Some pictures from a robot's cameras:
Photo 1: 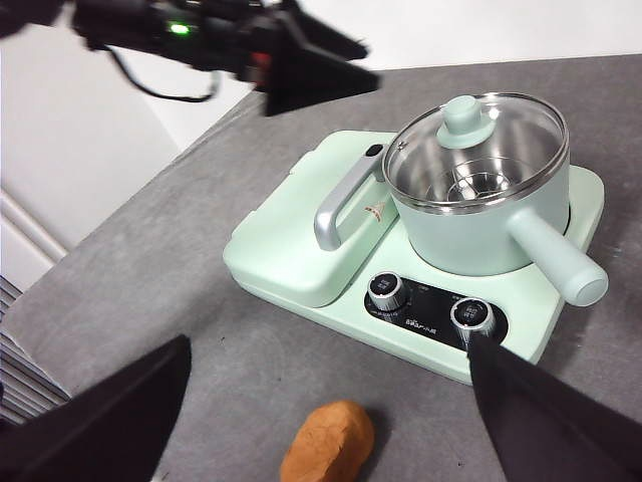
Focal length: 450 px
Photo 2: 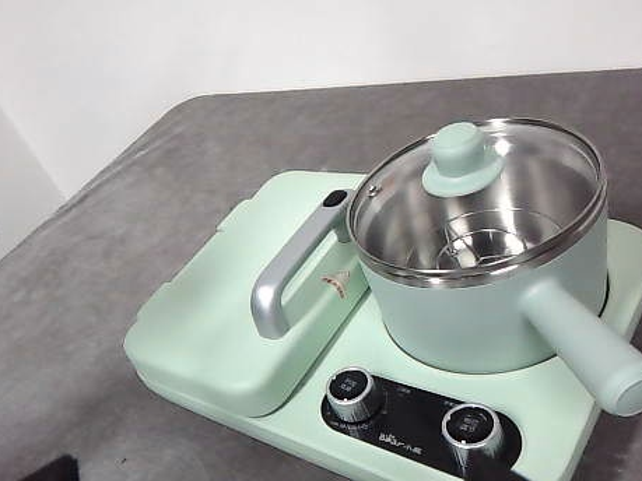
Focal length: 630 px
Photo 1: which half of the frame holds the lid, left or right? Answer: right
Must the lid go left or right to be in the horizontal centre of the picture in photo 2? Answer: left
